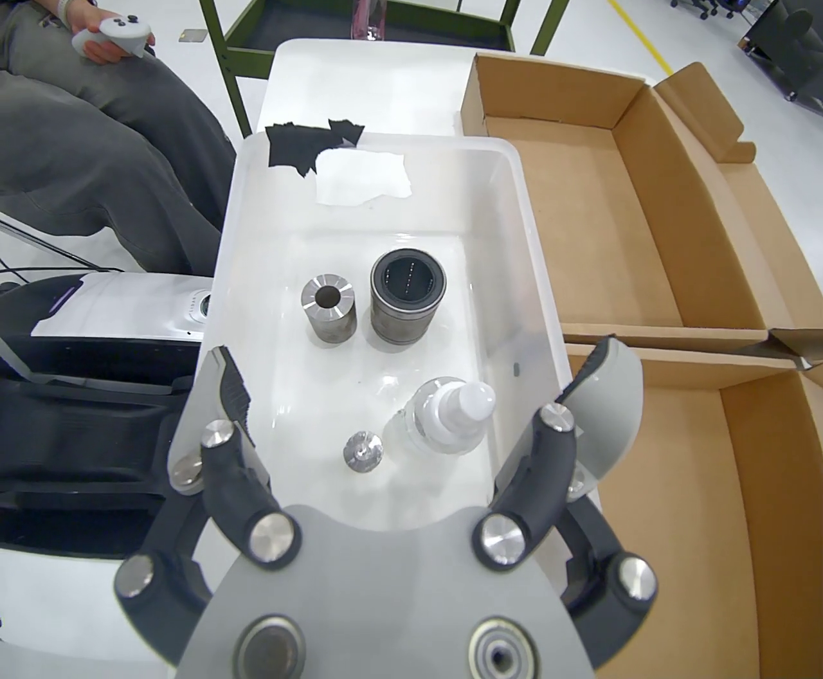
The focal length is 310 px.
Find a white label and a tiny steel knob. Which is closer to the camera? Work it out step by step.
White label: pixel (361, 177), depth ≈ 24.3 cm
Tiny steel knob: pixel (361, 449), depth ≈ 18.9 cm
Compare the depths: 18.9 < 24.3
Closer: tiny steel knob
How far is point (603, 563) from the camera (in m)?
0.07
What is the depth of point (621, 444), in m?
0.08
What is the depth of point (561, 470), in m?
0.07
